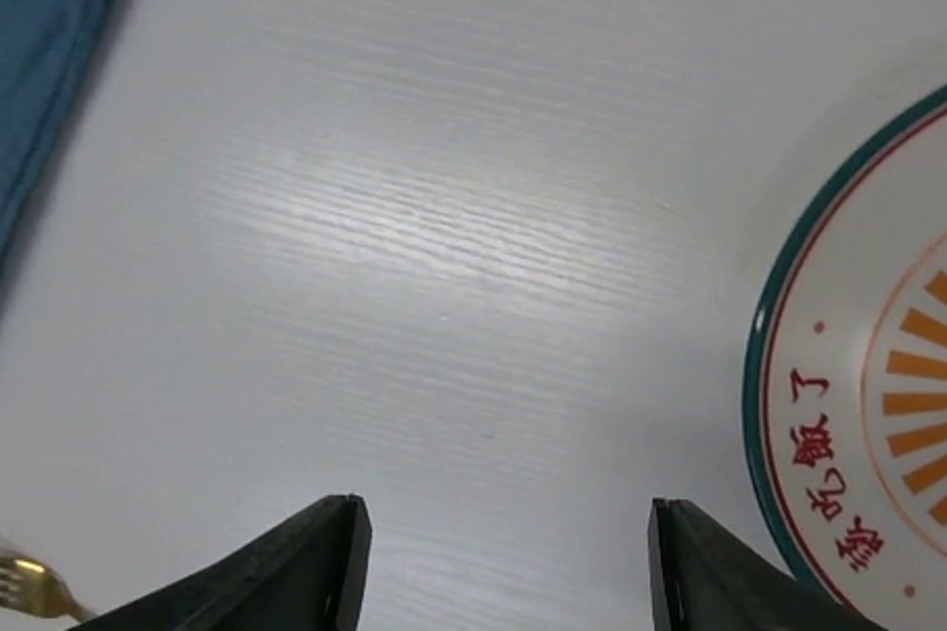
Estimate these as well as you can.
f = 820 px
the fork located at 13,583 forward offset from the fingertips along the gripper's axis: 8.4 centimeters
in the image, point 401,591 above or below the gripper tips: below
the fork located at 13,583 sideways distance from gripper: 21.8 centimeters to the left
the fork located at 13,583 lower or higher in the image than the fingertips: lower
